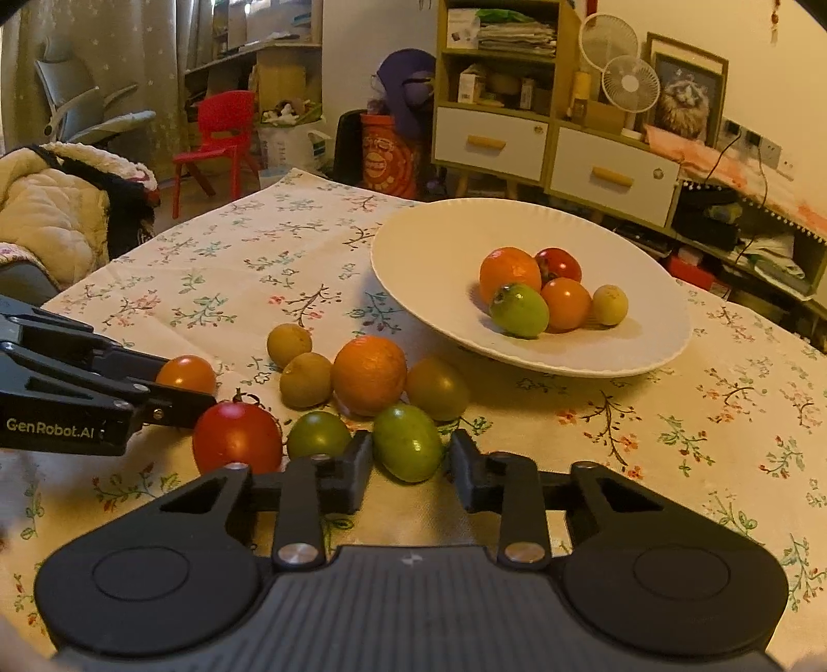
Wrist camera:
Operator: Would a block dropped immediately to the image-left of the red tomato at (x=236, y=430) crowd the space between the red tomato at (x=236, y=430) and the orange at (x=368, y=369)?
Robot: no
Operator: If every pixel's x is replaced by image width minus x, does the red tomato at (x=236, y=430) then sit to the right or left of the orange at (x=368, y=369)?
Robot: right
